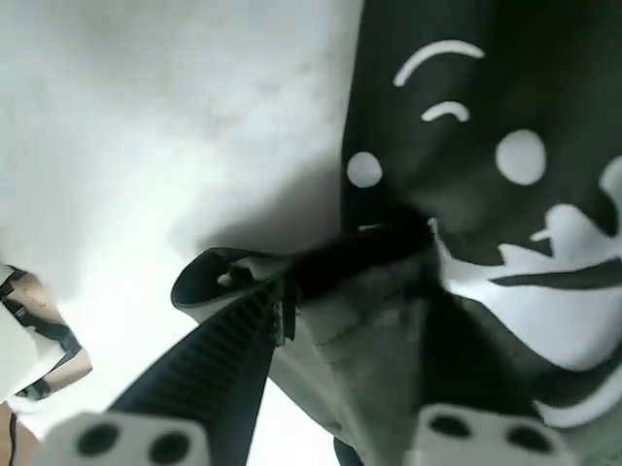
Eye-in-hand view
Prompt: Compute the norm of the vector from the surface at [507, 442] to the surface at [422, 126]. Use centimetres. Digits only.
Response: 7.6

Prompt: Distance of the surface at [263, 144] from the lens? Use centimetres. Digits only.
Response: 14.0

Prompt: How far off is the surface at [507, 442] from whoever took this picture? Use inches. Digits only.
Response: 2.9

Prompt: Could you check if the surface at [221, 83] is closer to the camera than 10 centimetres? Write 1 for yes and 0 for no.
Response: 0

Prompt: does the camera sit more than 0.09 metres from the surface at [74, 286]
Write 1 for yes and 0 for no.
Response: 1

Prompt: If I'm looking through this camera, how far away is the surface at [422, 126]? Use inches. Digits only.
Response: 4.6

